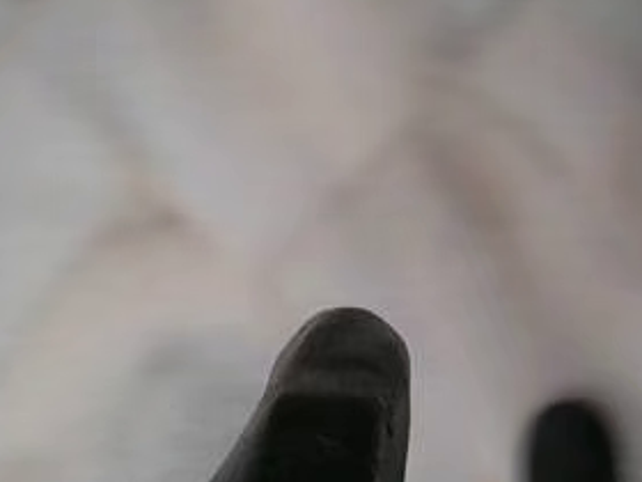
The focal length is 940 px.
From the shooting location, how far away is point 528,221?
0.62m

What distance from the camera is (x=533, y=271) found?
2.029 feet

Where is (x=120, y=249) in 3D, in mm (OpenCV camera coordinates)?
(-140, 6, 698)

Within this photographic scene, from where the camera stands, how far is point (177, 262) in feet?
2.23

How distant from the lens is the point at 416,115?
2.121ft

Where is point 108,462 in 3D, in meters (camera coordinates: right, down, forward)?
(-0.145, 0.154, 0.673)

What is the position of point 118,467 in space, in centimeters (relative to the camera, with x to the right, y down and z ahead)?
(-13.8, 15.7, 67.0)

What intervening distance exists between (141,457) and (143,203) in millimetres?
180

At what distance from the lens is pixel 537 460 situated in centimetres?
59.9

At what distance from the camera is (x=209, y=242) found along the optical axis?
0.67 m

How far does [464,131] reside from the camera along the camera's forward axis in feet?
2.10

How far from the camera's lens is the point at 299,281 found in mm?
652

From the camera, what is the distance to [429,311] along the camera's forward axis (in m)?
0.63
